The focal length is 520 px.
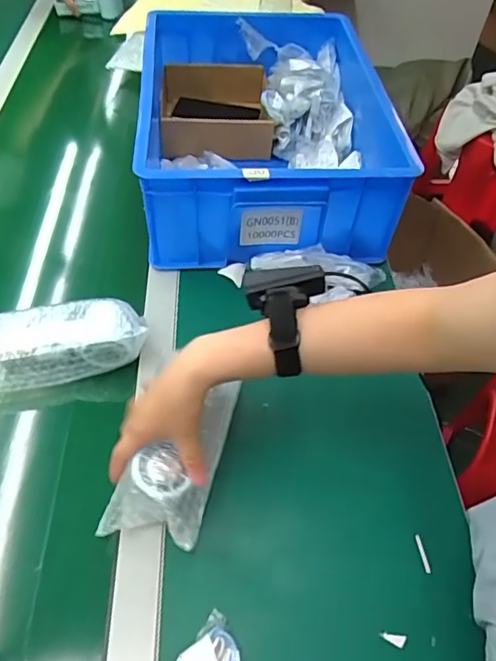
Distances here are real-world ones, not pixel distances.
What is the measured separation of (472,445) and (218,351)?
1.116 m

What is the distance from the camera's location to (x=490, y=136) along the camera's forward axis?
127.1 cm

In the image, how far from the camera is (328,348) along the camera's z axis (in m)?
0.428

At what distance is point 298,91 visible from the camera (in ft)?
2.719

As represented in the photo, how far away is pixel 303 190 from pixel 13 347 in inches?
14.72

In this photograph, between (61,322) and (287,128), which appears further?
(287,128)

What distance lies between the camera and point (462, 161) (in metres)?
1.362

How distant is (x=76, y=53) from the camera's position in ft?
4.136

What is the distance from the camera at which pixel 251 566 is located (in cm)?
51.4

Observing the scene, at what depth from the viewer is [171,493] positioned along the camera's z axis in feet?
1.542

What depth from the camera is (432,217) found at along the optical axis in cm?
131.8

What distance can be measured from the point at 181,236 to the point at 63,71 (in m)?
0.906

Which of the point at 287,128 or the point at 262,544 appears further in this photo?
the point at 287,128

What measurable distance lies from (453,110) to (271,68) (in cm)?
66.4

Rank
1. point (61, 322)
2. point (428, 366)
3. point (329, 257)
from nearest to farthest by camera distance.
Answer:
point (428, 366)
point (61, 322)
point (329, 257)

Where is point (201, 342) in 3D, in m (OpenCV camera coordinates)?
(-0.040, 0.010, 0.452)

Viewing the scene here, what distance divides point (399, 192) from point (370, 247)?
0.103 metres

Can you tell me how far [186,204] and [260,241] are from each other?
0.393 ft

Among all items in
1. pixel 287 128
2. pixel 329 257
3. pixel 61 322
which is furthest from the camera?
pixel 287 128

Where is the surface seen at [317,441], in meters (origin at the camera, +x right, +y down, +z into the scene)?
(0.074, 0.116, 0.564)

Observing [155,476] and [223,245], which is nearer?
[155,476]

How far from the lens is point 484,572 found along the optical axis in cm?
45.0

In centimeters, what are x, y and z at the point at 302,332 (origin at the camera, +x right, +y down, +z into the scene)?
(4.4, 0.1, 42.7)
